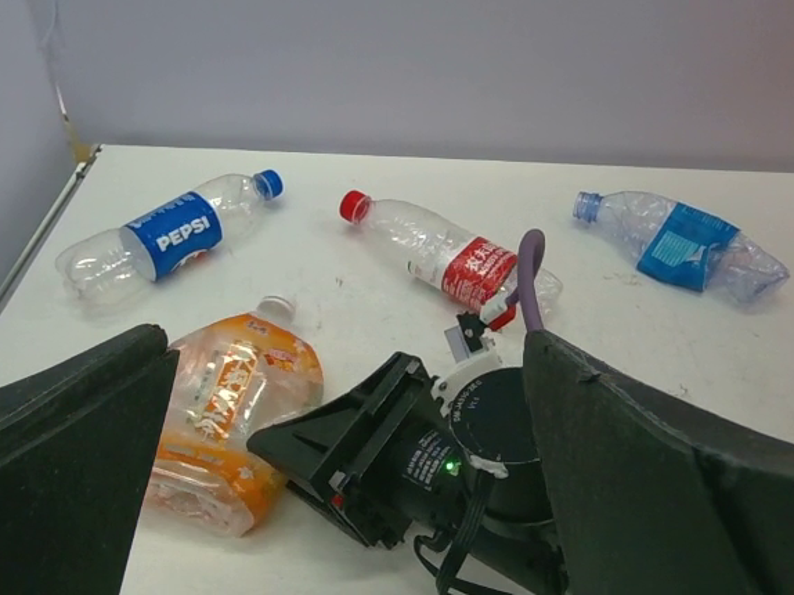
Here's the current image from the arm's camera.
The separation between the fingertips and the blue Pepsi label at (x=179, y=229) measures 438 mm.
